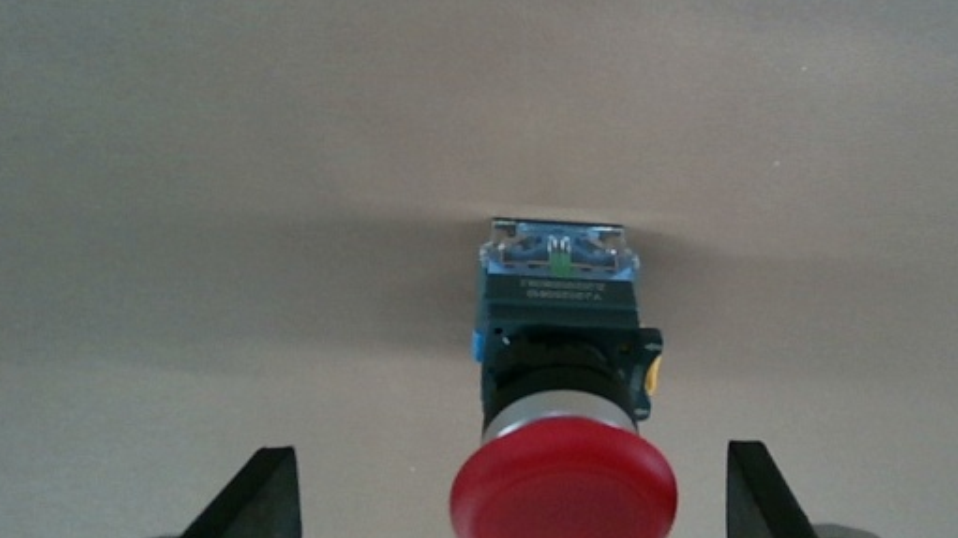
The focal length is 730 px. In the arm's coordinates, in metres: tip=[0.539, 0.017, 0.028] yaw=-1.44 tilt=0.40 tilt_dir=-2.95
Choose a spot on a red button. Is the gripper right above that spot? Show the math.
Red button: pixel (567, 501)
Spot straight below the gripper: (517, 460)
Error right in the image ≈ 0.010 m
Error up in the image ≈ 0.025 m (as if seen from straight overhead; perspective puts the point's pixel below the landing spot)
Image right, in the arm's axes = (cos(yaw), sin(yaw)) = (cos(-1.44), sin(-1.44)) = (0.130, -0.991)
Image up, in the arm's axes = (-sin(yaw), cos(yaw)) = (0.991, 0.130)
Move = error right × image right + error up × image up = 0.010 × (0.130, -0.991) + 0.025 × (0.991, 0.130) = (0.026, -0.007) m
New position = tip + move = (0.539, 0.017) + (0.026, -0.007) = (0.565, 0.010) m
Length of the move = √(0.026² + (-0.007)²) = 0.027 m
Lined up (within 0.02 m)? 0.027 ≥ 0.02, so no
